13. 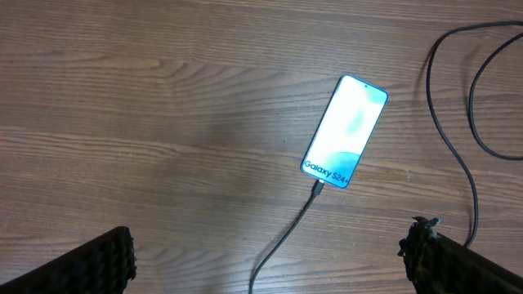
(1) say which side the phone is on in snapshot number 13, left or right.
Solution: Right
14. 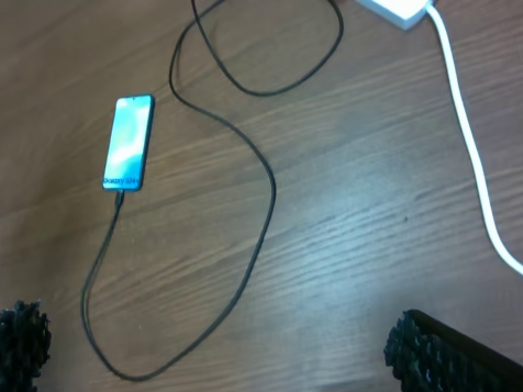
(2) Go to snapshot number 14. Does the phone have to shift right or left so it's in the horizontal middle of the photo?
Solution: Right
